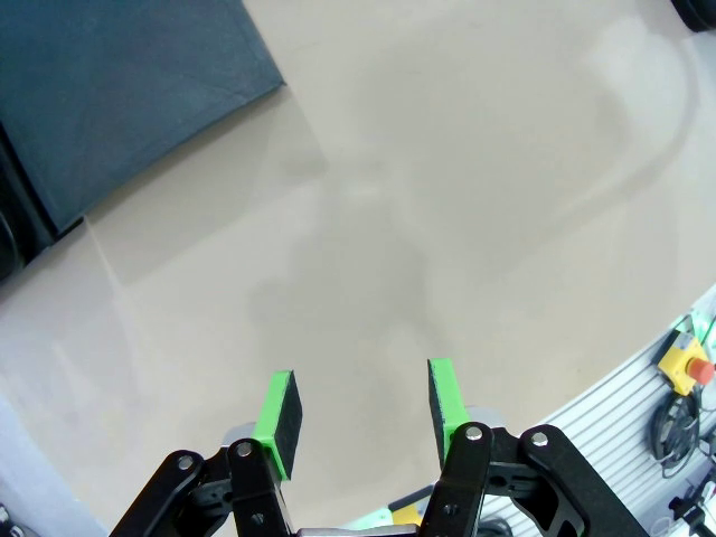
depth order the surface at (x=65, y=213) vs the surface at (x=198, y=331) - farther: the surface at (x=198, y=331)
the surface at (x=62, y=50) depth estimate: 21.3 cm
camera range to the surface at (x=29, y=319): 32.9 cm
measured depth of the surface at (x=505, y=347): 36.6 cm
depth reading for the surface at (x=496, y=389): 37.3 cm
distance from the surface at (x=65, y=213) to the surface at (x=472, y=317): 36.0 cm
